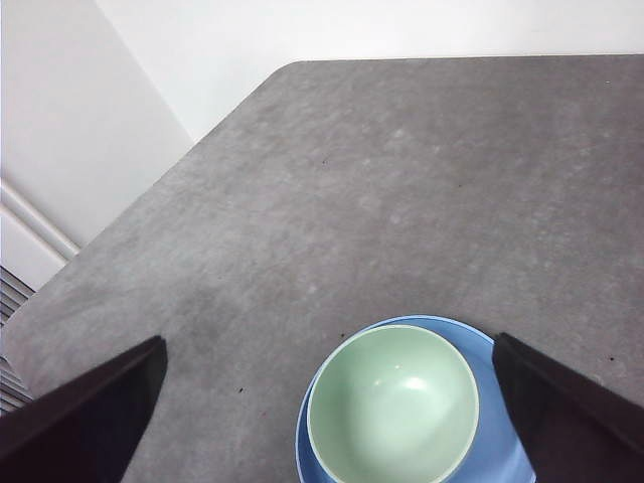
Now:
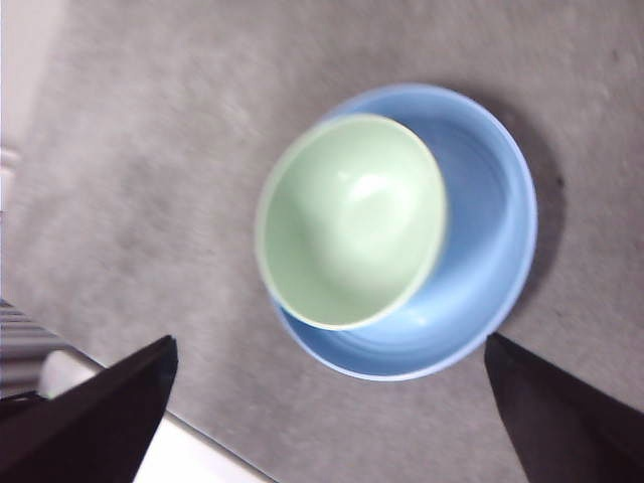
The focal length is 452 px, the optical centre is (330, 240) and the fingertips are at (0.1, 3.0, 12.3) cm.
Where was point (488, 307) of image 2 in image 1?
out of view
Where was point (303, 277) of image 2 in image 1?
[334, 440]
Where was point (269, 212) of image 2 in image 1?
[322, 375]
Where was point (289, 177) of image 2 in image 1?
[346, 353]
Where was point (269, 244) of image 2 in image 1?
[314, 401]
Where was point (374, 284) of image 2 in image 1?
[392, 470]
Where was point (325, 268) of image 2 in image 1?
[352, 438]
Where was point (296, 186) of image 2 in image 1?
[349, 362]
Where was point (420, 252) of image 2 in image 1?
[440, 458]
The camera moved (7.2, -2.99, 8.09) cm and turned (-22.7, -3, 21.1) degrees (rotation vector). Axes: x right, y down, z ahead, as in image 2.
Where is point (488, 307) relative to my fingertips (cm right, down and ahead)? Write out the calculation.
Same point in image 1: out of view, so can't triangulate
Estimated depth ≈ 27.3 cm
Right of the camera = (x - centre x) × depth / focal length = (488 - 330) × 27.3 / 452 = 9.5 cm
Down from the camera = (y - centre y) × depth / focal length = (307 - 240) × 27.3 / 452 = 4.0 cm
Offset = (right, down, depth) - fingertips = (9.5, 4.0, 27.3) - (0.1, 3.0, 12.3) = (9.4, 1.0, 15.0) cm
Is that point where the fingertips would close? no
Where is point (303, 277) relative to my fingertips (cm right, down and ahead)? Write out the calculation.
Same point in image 1: (334, 440)
Lens distortion: small
Corrected for the turn = (334, 440) rotated by (22.7, 3, -21.1) degrees = (391, 236)
Shift in x = 391 - 303 = 88 px
Pixels from centre = 391 - 330 = 61 px
Depth = (focal length × move right - pixels from centre × move ahead) / shift = (452 × 7.2 - 61 × 8.09) / 88 = (3254.4 - 493.49) / 88 = 2760.91 / 88 = 31.4 cm
Right of the camera = (x - centre x) × depth / focal length = (303 - 330) × 31.4 / 452 = -1.9 cm
Down from the camera = (y - centre y) × depth / focal length = (277 - 240) × 31.4 / 452 = 2.6 cm
Offset = (right, down, depth) - fingertips = (-1.9, 2.6, 31.4) - (0.1, 3.0, 12.3) = (-2.0, -0.4, 19.1) cm
Is that point where the fingertips would close? no
